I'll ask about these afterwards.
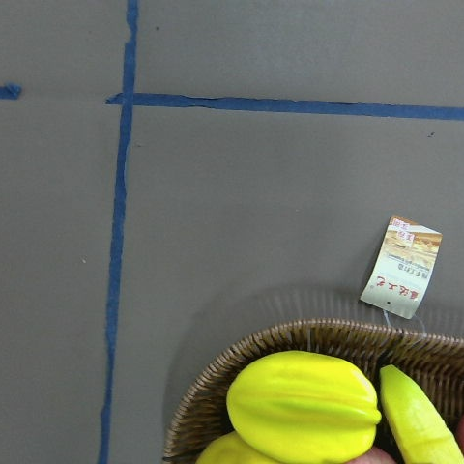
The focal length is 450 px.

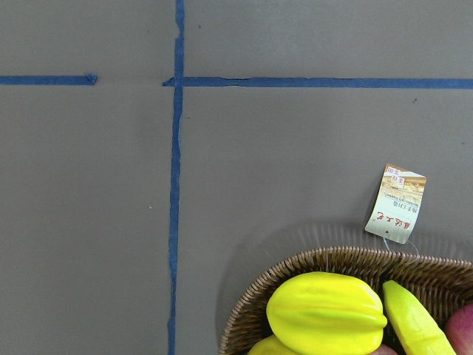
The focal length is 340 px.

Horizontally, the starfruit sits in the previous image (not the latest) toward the right.
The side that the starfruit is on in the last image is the right.
